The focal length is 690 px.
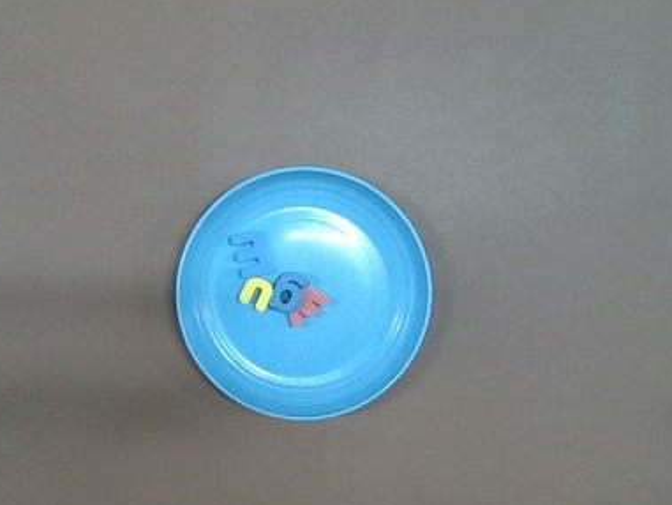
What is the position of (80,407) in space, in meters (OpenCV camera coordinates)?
(-0.213, 0.129, 0.542)

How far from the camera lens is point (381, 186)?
553mm

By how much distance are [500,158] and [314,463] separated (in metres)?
0.29

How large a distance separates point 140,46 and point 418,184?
0.800 feet

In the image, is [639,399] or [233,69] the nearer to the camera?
[233,69]

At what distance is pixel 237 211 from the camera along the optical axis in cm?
53.4

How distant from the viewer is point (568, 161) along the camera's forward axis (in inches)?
22.17

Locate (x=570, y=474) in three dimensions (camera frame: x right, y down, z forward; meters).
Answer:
(0.194, 0.185, 0.577)

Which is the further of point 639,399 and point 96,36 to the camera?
point 639,399

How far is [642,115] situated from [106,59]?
420 mm

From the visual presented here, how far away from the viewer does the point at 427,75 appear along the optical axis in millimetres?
552

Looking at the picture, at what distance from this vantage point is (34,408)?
21.24 inches

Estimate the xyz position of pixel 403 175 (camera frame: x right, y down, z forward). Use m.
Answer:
(0.051, -0.059, 0.554)

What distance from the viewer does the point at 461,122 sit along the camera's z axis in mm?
556

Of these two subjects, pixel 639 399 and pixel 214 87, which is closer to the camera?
pixel 214 87

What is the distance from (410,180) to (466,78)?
89mm

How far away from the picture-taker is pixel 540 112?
1.836ft

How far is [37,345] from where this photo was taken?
1.762 feet

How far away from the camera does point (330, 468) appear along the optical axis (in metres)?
0.56

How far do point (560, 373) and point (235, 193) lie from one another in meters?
0.30

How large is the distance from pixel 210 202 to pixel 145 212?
0.05m
